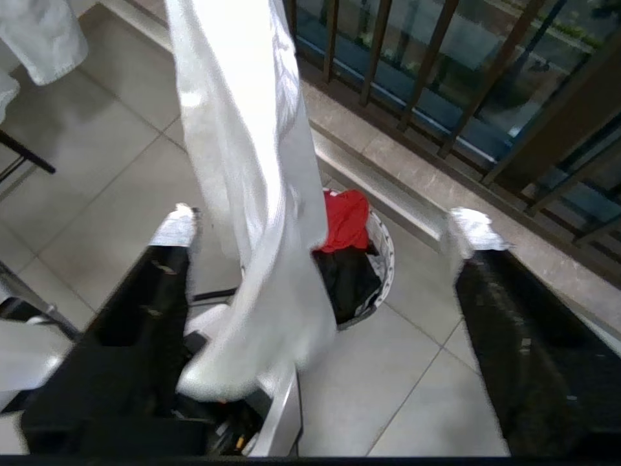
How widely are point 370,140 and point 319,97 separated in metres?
0.204

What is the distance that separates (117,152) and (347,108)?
2.908ft

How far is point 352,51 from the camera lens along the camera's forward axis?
1.130m

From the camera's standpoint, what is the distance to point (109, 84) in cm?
163.3

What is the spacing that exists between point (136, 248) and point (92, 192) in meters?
0.292

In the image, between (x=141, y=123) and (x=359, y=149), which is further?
(x=141, y=123)

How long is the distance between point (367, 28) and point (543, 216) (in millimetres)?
630

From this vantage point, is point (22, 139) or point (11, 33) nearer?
point (11, 33)

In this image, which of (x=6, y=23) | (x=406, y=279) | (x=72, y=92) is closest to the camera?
(x=6, y=23)

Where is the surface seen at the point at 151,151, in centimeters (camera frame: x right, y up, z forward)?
(-59.1, 30.2, 153.0)

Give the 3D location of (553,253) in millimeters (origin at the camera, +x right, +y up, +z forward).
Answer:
(587, -49, 1048)

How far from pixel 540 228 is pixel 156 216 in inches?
45.95

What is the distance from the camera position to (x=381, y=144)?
117.5 cm

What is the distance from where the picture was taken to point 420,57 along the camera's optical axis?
0.988 metres

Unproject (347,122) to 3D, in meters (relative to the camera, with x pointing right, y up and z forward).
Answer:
(0.104, 0.317, 1.206)

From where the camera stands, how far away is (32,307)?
17.36 inches

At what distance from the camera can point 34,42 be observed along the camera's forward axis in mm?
1005

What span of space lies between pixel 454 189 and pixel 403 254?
0.254 meters

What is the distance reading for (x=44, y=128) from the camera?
1577 millimetres

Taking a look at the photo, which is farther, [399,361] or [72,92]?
[72,92]

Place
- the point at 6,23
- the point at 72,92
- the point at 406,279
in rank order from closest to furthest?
1. the point at 6,23
2. the point at 406,279
3. the point at 72,92

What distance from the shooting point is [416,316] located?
1205 millimetres

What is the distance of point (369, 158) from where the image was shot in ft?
3.865
